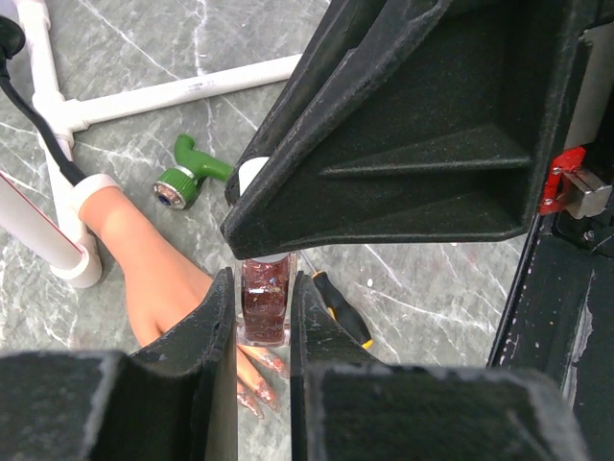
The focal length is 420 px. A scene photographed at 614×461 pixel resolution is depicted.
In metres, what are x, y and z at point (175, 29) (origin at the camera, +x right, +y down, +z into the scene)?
(-0.177, -0.269, 0.545)

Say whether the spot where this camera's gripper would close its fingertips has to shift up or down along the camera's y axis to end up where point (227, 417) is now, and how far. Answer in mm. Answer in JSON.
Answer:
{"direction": "down", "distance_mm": 21}

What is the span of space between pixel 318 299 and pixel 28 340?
1.227 ft

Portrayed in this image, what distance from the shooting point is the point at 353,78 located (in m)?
0.091

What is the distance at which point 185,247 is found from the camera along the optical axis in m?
0.422

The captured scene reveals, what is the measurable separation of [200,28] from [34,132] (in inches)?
9.83

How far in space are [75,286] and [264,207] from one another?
1.096ft

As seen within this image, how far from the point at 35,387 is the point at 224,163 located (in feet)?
1.477

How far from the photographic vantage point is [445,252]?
1.479ft

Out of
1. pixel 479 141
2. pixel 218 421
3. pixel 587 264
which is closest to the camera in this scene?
pixel 218 421

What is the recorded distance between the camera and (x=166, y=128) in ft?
1.574

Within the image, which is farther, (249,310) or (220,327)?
(249,310)

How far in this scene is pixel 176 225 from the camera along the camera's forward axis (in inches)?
16.97

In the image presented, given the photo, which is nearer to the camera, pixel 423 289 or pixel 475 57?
pixel 475 57

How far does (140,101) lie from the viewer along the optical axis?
1.534 ft

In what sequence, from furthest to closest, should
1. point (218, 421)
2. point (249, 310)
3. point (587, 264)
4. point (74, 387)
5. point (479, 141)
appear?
point (587, 264), point (249, 310), point (479, 141), point (218, 421), point (74, 387)

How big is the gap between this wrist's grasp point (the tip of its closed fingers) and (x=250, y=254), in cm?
2.7

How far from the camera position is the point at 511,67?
0.303ft

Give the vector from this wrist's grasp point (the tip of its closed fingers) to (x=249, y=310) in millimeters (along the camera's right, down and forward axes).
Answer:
(-6, 7, -16)

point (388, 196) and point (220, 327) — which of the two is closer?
point (220, 327)

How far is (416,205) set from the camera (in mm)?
118

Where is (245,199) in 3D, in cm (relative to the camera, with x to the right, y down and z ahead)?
(-1.7, -0.9, 11.4)

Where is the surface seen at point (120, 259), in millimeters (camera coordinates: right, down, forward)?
(-168, 26, 364)

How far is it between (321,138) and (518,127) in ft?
0.149

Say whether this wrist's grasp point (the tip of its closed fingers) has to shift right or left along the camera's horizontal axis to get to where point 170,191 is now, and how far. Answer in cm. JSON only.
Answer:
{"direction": "left", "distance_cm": 12.4}

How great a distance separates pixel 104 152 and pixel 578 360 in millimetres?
543

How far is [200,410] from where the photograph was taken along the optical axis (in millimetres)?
61
